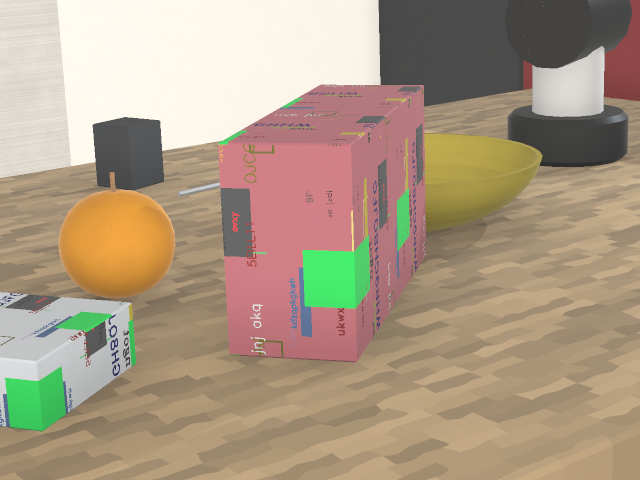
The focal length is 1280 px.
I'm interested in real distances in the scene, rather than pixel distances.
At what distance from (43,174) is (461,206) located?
38.7 centimetres

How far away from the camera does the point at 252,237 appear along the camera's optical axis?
0.558 m

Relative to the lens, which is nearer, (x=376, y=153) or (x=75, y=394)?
(x=75, y=394)

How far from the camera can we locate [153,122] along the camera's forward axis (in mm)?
927

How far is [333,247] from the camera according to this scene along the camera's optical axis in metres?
0.550

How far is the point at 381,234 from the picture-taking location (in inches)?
23.72

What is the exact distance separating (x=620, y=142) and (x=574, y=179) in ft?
0.232

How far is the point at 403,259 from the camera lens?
0.658 meters

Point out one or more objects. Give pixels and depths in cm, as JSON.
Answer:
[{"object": "box", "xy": [322, 220], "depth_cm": 54.8}]

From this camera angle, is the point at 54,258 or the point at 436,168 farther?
the point at 436,168

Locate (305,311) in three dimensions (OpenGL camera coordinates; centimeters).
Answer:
(-0.6, -3.1, -56.1)

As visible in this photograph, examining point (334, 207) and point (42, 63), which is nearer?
point (334, 207)

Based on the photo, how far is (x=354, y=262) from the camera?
55.0 centimetres

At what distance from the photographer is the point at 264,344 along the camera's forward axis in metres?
0.570

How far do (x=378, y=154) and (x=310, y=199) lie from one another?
5.7cm

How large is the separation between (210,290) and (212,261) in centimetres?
5.7

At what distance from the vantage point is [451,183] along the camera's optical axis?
28.45 inches

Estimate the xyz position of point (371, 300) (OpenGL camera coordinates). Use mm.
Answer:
(23, -28, -586)
